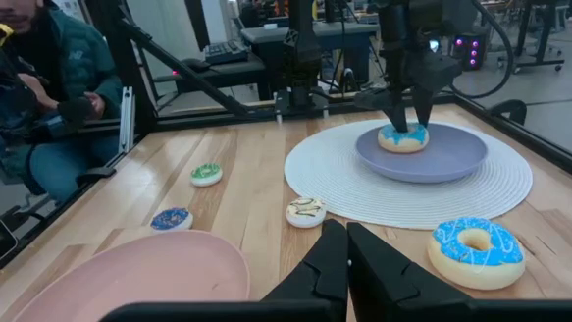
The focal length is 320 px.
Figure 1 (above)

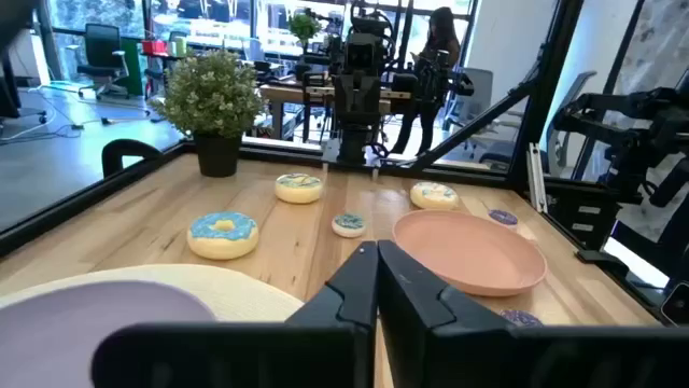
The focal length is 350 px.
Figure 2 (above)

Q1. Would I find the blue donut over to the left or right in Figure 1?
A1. Right.

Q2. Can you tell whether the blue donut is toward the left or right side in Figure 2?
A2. Left.

